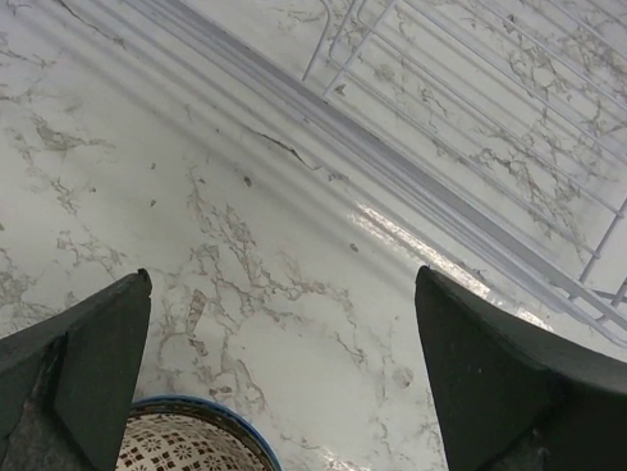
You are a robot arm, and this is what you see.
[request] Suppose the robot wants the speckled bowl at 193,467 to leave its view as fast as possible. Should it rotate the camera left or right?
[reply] Right.
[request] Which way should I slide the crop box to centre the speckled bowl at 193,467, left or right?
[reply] Left.
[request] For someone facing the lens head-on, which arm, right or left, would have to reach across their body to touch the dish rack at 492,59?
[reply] Right.
